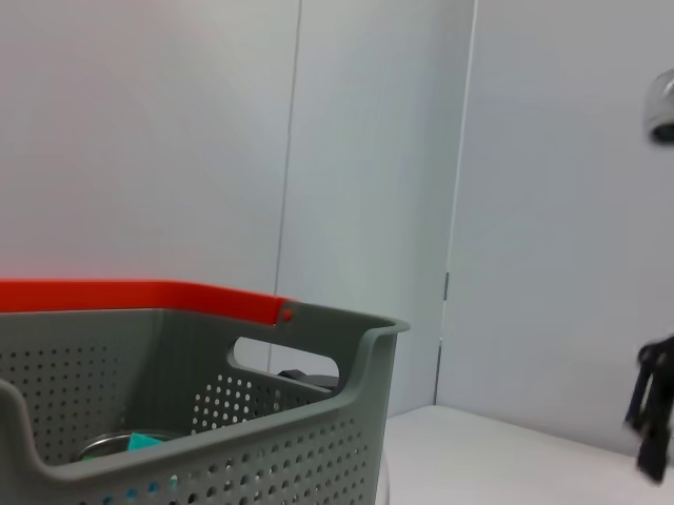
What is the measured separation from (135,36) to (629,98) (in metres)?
0.644

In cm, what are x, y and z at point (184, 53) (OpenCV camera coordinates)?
(-12.7, -17.8, 56.3)

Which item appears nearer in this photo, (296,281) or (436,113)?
(296,281)

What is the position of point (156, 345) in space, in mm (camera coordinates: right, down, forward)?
(-149, 76, 551)

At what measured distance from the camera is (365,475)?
0.398m

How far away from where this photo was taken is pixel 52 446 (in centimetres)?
48.9

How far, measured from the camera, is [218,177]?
60.6 cm

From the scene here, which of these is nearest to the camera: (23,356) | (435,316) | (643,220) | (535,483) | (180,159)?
(23,356)

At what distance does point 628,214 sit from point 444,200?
24.8 cm

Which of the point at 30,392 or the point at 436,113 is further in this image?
the point at 436,113

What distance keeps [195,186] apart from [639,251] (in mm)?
585

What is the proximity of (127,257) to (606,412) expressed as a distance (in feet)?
2.145

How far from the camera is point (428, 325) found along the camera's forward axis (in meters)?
0.958

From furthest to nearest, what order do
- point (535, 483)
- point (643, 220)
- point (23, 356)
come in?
point (643, 220), point (535, 483), point (23, 356)

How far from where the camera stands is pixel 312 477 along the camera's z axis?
13.59 inches

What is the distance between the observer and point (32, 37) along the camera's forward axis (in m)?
0.459

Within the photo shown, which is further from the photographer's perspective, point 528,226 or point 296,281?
point 528,226

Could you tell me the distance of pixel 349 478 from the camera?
380mm

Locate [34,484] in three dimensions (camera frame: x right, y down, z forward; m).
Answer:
(-0.099, 0.076, 0.216)

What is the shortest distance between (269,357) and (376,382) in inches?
12.41

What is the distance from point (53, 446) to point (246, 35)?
40.0 cm

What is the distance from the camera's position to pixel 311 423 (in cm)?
33.7

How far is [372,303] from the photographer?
83.4 cm
